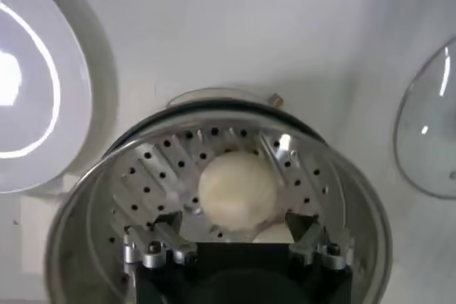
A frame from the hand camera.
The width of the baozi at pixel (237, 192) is 7cm.
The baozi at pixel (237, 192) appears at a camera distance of 24cm.
